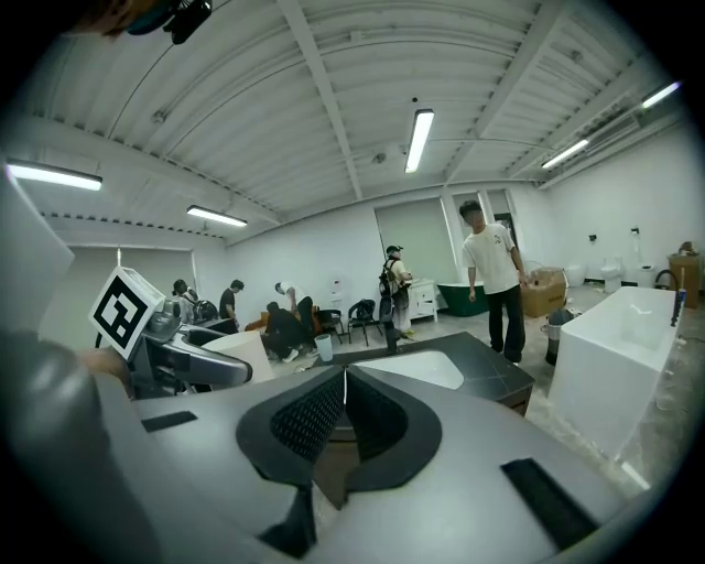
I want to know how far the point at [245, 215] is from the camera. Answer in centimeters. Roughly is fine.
275
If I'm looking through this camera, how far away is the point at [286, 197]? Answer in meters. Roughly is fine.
2.60
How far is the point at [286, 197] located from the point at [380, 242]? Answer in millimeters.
1907
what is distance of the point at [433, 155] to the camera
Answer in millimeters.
2107
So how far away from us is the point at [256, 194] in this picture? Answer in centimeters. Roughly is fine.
222
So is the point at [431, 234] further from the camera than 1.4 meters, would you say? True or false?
True.
